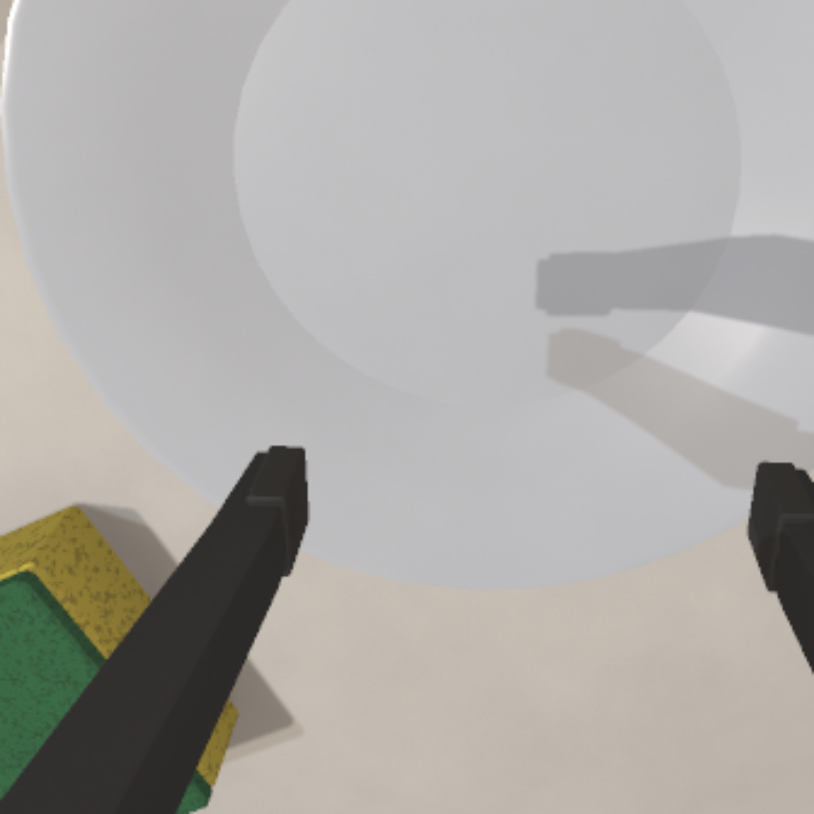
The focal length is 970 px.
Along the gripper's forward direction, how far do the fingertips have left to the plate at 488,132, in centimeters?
9
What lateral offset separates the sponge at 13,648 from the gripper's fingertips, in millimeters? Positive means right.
-135
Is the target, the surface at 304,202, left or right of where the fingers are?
left
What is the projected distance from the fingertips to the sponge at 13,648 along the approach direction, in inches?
2
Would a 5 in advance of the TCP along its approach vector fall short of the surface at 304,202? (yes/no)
No.
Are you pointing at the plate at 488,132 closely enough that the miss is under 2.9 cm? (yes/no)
No.
